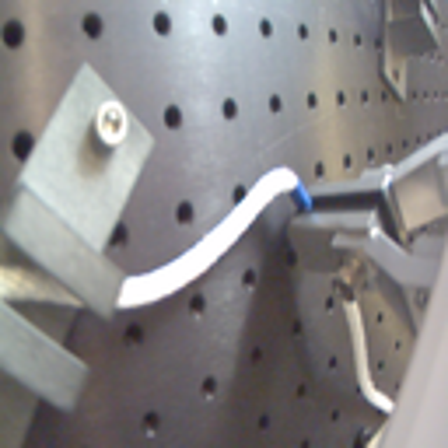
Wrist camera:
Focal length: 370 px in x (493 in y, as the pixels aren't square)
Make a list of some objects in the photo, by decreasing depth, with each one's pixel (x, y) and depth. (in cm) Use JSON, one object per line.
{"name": "metal bracket", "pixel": [411, 26], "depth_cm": 19.7}
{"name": "silver screw", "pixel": [110, 120], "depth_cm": 9.9}
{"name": "metal bracket", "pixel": [78, 180], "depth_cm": 9.7}

